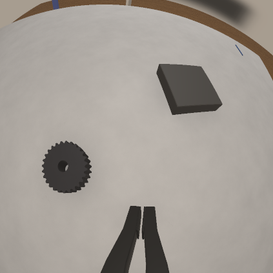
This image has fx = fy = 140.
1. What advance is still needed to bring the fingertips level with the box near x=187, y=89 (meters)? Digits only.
0.107
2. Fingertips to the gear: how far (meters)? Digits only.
0.105
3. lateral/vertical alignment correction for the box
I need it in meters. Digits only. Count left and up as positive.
(-0.061, 0.125)
